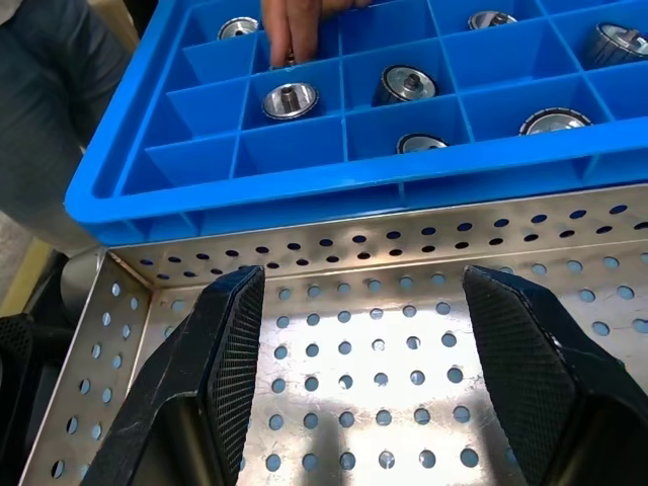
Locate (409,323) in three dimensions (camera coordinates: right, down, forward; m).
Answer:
(0.040, 0.034, 0.173)

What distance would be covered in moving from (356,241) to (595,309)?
100 millimetres

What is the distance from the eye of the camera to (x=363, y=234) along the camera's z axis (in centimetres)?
17.2

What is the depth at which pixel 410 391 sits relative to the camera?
0.159 meters

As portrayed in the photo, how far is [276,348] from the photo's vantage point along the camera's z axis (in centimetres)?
18.1

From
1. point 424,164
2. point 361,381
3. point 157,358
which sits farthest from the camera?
point 361,381

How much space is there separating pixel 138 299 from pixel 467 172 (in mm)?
165

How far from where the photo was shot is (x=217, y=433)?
6.3cm

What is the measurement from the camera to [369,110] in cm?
19.9

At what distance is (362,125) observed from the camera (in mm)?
205

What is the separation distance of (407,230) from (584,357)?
0.109m

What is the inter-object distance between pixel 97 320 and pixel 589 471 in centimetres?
18.1

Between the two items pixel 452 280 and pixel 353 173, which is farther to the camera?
pixel 452 280

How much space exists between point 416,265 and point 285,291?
0.065 m

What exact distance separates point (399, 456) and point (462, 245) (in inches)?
3.59

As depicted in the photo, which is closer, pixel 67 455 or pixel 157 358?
pixel 157 358

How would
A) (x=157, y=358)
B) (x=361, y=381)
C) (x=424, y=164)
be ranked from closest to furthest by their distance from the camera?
1. (x=157, y=358)
2. (x=424, y=164)
3. (x=361, y=381)

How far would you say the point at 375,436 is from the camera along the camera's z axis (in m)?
0.153

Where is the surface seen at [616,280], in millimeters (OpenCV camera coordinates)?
(123, 14, 163)

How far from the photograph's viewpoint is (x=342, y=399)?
16.3 cm

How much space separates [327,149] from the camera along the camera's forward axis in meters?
0.219

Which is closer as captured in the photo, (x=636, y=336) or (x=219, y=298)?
(x=219, y=298)

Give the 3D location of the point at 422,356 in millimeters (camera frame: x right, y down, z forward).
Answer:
(43, 46, 165)
